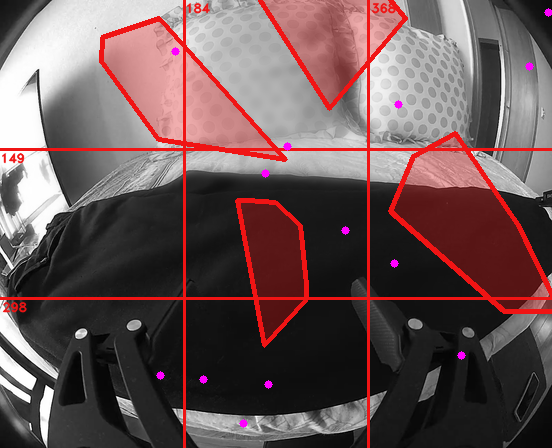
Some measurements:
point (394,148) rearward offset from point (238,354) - 27.2 centimeters.
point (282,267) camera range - 14.6 centimeters.
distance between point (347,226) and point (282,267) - 6.9 centimeters.
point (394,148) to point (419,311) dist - 37.4 centimeters.
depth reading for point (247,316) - 11.6 centimeters.
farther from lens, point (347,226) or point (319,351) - Point (347,226).
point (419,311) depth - 10.6 centimeters.
